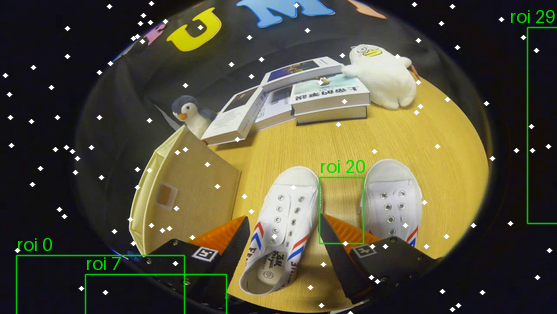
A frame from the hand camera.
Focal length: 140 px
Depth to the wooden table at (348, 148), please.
Its depth is about 23.4 cm.
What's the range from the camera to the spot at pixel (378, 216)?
About 11.9 cm.
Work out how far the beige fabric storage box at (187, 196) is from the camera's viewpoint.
Its depth is about 17.8 cm.
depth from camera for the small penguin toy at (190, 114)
It's 37.8 cm away.
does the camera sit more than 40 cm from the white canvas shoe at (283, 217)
no
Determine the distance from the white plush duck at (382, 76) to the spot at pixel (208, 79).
I'd say 78.5 cm.
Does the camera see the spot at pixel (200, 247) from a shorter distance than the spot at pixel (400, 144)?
yes
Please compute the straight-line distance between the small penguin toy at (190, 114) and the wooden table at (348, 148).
~47.3 cm
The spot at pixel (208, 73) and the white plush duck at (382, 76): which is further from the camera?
Probably the spot at pixel (208, 73).
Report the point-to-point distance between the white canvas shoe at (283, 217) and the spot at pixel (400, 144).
I get 23.8 cm.
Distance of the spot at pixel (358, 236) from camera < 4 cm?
no
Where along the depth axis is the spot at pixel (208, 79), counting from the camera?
Depth: 56.9 cm.
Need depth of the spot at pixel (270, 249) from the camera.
Estimated at 15.0 cm.
